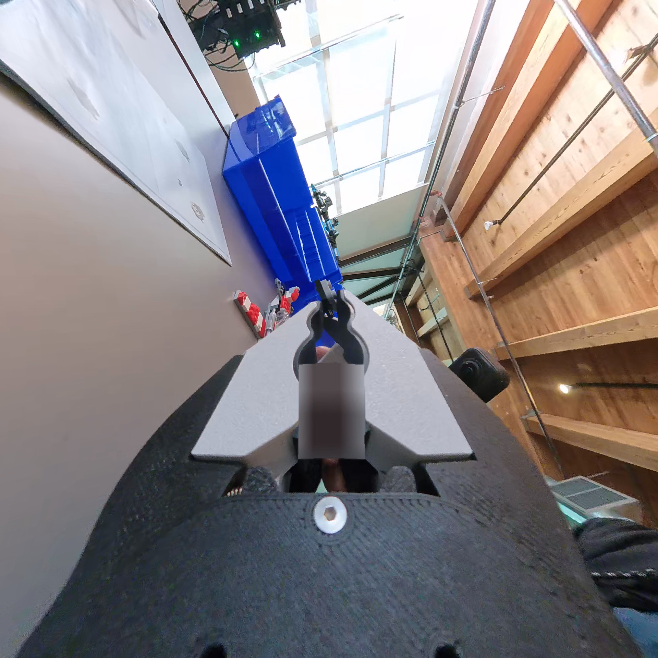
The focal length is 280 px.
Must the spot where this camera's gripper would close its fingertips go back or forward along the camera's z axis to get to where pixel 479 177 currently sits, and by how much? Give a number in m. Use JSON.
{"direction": "forward", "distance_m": 3.527}

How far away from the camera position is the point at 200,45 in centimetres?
125.0

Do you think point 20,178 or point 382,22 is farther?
point 382,22

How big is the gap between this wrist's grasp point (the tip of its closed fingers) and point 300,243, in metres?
0.426

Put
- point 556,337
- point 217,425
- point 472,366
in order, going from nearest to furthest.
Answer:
point 217,425, point 472,366, point 556,337

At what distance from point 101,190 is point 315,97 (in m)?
3.425

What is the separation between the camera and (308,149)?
327.3cm

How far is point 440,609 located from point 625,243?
3.670 metres

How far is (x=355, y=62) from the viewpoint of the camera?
2.553m

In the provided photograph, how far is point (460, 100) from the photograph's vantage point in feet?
9.452

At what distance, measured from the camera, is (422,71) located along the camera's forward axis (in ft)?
9.208

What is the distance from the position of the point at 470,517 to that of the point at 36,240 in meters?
0.144

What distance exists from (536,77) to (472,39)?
0.712m

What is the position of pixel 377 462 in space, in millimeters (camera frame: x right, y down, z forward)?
(13, 35, 72)

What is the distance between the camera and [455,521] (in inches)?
1.95

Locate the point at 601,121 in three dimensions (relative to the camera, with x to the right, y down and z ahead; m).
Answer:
(2.314, -1.763, 2.346)

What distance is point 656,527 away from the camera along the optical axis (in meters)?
3.072

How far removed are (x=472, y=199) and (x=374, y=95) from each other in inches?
85.48

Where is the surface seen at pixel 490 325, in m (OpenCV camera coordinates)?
(2.910, -0.071, 4.971)

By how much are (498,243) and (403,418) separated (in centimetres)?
503.4

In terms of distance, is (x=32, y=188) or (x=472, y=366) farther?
(x=472, y=366)

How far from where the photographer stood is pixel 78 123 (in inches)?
4.89

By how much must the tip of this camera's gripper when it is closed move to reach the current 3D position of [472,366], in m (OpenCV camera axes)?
(0.132, 0.051, 0.101)

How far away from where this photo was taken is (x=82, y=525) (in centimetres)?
7.8

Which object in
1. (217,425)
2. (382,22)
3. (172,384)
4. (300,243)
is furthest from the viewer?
(382,22)

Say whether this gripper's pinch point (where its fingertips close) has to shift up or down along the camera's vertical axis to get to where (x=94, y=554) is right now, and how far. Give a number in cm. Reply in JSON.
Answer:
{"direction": "down", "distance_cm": 5.6}

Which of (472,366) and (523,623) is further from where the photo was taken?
(472,366)
